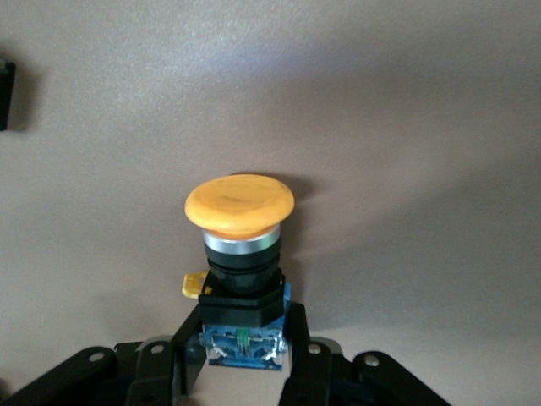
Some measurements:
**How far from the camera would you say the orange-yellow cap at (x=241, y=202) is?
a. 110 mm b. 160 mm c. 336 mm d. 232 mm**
a

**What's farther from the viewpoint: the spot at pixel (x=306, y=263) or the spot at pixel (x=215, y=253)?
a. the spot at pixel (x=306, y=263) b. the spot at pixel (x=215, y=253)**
a

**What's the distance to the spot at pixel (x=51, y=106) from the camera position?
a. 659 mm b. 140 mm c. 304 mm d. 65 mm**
b

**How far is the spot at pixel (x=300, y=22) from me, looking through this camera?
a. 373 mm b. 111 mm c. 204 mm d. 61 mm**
b

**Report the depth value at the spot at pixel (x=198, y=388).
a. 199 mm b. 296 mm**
a

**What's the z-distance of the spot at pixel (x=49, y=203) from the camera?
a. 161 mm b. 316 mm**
a

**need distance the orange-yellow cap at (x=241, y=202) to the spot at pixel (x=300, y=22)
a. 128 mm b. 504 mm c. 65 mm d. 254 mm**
c

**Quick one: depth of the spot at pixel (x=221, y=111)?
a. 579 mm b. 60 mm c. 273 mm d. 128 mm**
d

